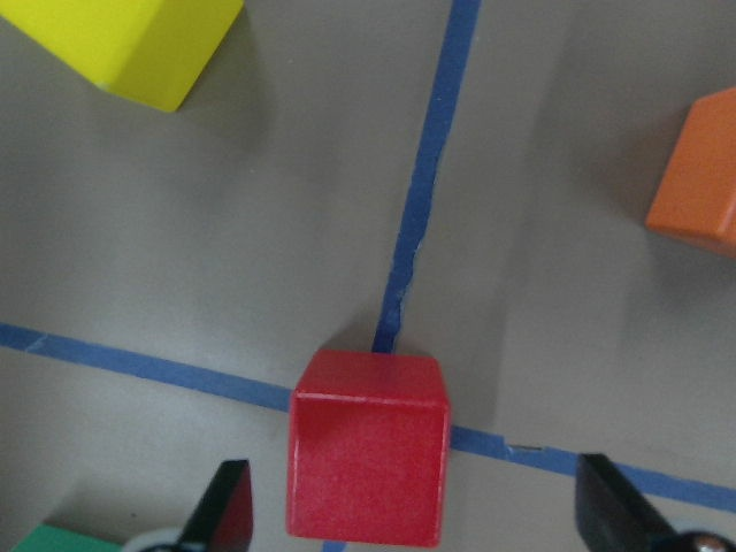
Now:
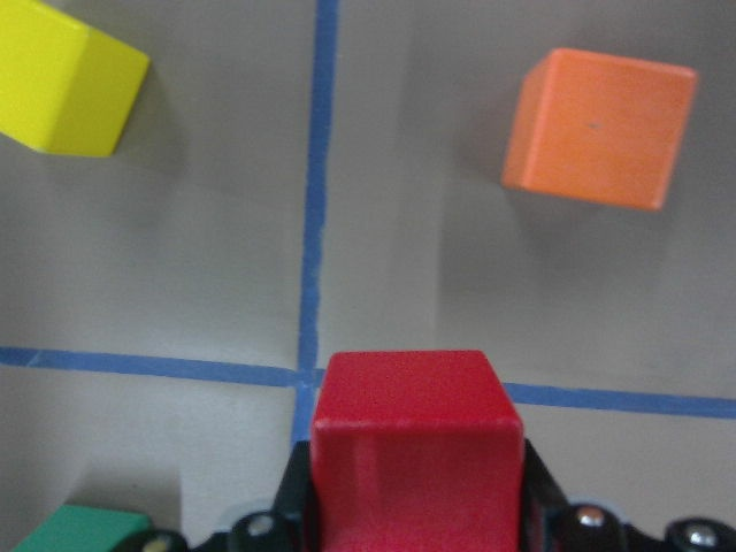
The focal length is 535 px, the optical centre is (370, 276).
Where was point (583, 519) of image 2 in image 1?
on the gripper
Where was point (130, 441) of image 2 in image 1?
[137, 459]
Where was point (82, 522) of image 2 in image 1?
[63, 551]
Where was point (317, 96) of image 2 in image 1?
[443, 82]
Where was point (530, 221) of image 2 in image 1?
[671, 273]
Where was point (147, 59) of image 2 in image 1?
[242, 1]
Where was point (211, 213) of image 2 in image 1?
[286, 202]
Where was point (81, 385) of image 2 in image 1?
[88, 384]
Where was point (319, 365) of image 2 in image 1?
hidden
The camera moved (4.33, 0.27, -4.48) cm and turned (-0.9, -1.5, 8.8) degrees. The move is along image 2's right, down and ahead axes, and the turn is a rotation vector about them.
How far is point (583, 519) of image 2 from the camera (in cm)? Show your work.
Same point in image 1: it moves with the camera, so can't triangulate
Estimated depth: about 10.6 cm
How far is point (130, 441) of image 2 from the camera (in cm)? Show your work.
Same point in image 1: (137, 459)
Lens distortion: small
Corrected for the turn = (137, 459) rotated by (0.9, 1.5, -8.8) degrees = (184, 480)
Shift in x = 184 - 130 = 54 px
Pixels from centre = 184 - 370 = -186 px
Depth = (focal length * move right - pixels from centre * move ahead) / shift = (535 * 4.33 - (-186) * (-4.48)) / 54 = (2316.55 - 833.28) / 54 = 1483.27 / 54 = 27.5 cm
